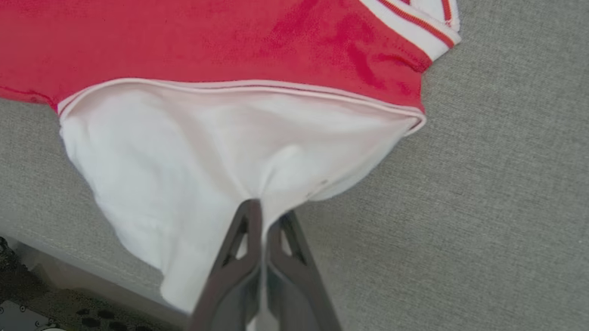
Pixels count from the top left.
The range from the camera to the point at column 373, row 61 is 20.4cm.
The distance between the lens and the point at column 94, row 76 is 20.7cm.
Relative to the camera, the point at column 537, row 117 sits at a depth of 20.6cm.
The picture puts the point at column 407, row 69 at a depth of 20.7cm.
